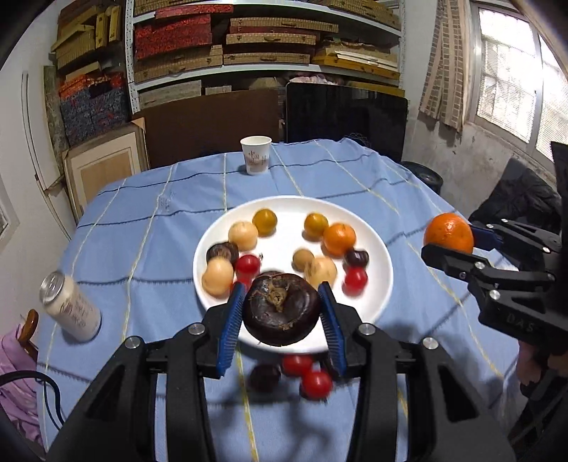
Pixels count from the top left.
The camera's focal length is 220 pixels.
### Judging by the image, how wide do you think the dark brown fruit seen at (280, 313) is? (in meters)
roughly 0.038 meters

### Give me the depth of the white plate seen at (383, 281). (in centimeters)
About 24.6 centimeters.

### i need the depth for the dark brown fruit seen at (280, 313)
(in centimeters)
Estimated at 9.8 centimeters.

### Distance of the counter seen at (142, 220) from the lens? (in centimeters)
Around 37.6 centimeters.

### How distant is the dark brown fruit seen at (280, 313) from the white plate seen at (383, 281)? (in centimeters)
Looks like 19.6 centimeters.

